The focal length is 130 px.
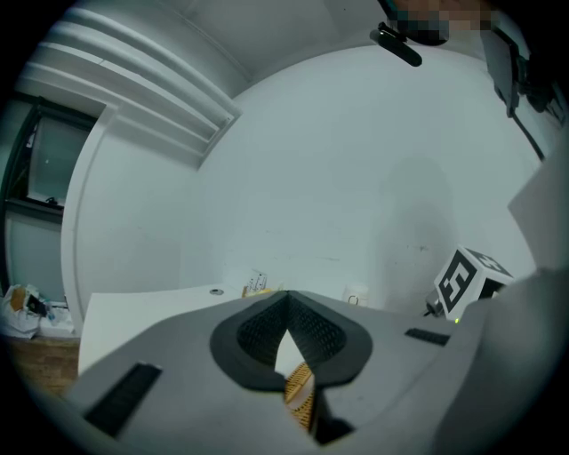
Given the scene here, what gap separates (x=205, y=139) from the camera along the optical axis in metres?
1.093

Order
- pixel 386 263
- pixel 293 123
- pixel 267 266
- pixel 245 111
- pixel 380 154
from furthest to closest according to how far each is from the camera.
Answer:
pixel 245 111 → pixel 293 123 → pixel 267 266 → pixel 380 154 → pixel 386 263

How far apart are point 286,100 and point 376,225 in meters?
0.857

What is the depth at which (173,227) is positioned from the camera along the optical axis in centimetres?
93.8

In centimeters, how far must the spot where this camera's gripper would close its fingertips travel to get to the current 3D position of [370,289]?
35.0

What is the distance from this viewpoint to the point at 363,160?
1.294ft

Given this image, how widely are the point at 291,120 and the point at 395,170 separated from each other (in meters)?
0.552

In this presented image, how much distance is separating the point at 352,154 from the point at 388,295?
1.548ft

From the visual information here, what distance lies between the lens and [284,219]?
51.7 cm

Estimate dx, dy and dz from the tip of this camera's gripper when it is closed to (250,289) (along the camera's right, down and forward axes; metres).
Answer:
(-0.155, 0.212, 0.408)

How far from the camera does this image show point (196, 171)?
108.4 centimetres

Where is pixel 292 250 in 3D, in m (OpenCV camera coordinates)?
(0.026, 0.089, 0.478)

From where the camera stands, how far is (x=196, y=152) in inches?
41.43

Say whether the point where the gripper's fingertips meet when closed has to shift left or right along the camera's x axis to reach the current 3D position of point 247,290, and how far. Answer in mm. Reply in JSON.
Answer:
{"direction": "left", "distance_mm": 168}

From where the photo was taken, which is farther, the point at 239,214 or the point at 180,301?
the point at 239,214

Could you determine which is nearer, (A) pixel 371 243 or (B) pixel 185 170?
(A) pixel 371 243

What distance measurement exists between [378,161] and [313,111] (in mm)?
418

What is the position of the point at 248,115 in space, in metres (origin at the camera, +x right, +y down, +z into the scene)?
(-0.278, -0.825, 0.823)

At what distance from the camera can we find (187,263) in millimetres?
917

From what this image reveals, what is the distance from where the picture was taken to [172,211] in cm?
91.9

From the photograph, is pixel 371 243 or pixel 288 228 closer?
pixel 371 243

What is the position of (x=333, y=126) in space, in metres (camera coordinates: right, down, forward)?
(0.200, -0.413, 0.466)

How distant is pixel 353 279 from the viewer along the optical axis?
0.361 metres

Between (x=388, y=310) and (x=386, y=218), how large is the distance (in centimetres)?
27.1

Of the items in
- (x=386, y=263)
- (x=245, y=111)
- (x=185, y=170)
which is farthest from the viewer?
(x=185, y=170)

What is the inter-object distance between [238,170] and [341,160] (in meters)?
0.569

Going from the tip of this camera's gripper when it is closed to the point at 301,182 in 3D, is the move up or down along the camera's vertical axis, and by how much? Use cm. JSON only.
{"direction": "up", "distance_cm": 22.0}
